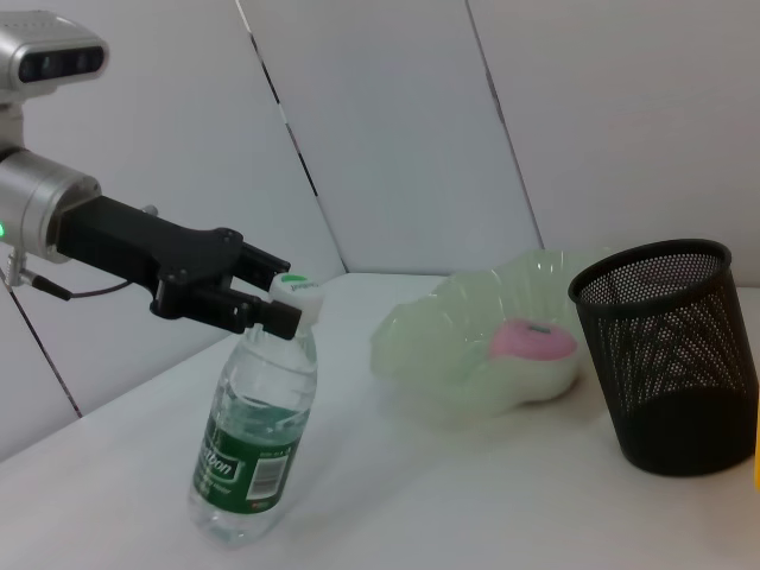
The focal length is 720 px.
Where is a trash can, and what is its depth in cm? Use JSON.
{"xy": [658, 303], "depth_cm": 35.2}
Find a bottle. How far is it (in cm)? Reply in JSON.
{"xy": [267, 382], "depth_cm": 42.0}
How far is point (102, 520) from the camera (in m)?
0.578
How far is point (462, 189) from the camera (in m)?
0.768
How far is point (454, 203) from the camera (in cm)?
79.0
